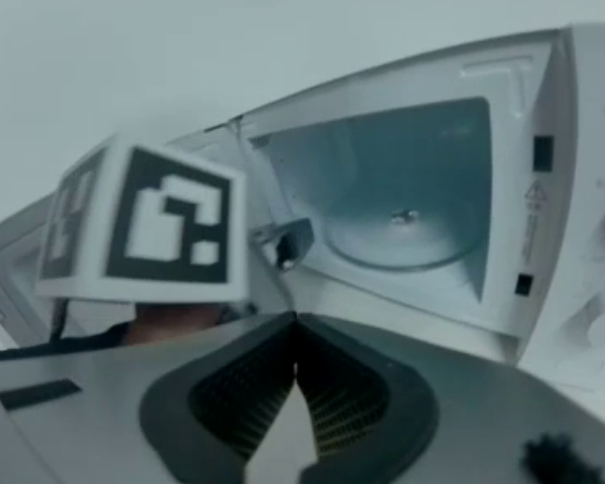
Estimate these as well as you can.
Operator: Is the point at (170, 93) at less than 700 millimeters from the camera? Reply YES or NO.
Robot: YES
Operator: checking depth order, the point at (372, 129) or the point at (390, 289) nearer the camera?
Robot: The point at (390, 289)
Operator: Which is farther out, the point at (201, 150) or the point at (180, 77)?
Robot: The point at (180, 77)
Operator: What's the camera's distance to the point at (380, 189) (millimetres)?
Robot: 455 millimeters
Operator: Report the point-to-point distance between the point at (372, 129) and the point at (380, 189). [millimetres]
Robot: 120 millimeters
